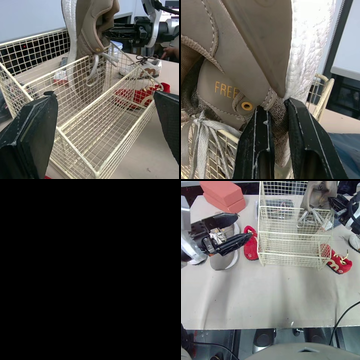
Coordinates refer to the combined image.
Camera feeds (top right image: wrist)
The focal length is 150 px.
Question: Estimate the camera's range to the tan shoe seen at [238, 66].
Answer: approximately 66 mm

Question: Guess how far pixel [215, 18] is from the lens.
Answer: approximately 60 mm

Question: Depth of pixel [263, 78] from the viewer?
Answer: approximately 71 mm

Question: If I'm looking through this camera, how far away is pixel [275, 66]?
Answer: approximately 76 mm

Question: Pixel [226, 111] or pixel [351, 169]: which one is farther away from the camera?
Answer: pixel [351, 169]

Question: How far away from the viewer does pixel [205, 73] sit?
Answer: approximately 108 mm

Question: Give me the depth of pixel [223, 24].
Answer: approximately 60 mm

